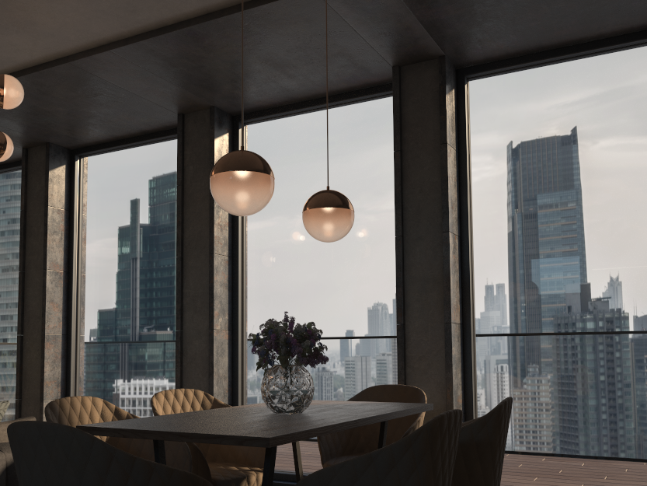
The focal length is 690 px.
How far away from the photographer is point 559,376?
14.4 ft

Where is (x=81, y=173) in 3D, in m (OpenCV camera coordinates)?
(-2.35, -0.67, 6.66)

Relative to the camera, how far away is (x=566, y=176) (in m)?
4.57

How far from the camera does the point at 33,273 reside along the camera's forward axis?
6415mm

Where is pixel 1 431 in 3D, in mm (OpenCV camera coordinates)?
(-1568, 915, 3232)

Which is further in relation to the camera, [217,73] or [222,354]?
[222,354]

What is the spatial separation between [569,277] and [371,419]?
2.42 m

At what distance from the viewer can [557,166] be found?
4.61 m

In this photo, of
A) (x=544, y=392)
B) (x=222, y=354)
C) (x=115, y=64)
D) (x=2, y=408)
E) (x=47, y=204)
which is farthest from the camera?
(x=47, y=204)

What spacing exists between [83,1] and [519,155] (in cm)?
291

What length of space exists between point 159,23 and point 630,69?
9.75ft

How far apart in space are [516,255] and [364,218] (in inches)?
45.6

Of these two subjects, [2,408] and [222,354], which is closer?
[2,408]

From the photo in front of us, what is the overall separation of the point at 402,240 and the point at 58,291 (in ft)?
11.5

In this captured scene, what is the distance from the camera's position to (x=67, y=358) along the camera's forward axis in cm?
638

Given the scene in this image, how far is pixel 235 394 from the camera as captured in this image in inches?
215

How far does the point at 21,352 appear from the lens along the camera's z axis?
6333mm

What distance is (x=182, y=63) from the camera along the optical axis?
4.82 meters

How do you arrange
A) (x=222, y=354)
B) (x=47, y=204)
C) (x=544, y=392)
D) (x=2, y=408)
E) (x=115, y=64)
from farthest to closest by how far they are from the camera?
(x=47, y=204)
(x=222, y=354)
(x=115, y=64)
(x=544, y=392)
(x=2, y=408)

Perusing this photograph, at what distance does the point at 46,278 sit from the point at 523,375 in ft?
14.1

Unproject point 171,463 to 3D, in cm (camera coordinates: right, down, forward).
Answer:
(-64, 93, 282)

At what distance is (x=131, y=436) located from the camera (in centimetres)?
214

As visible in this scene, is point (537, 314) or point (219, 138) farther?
point (219, 138)
